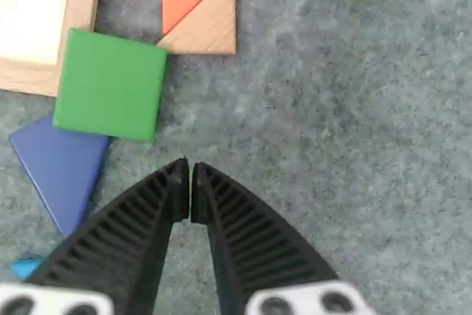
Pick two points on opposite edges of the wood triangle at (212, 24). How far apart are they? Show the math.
Actual size ≈ 2.4 cm
Opposite edges: (195, 6), (236, 49)
Size in the image = √((236 - 195)² + (49 - 6)²) = 59 px
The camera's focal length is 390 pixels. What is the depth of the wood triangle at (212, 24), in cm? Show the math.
Distance = focal length · actual size / size in the image = 390 · 2.4 / 59 = 15.9 cm
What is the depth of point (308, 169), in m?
0.170
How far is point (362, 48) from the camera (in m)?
0.172
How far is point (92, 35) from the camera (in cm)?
14.2
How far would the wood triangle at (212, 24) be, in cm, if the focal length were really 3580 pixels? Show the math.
Distance = focal length · actual size / size in the image = 3580 · 2.4 / 59 = 145.6 cm
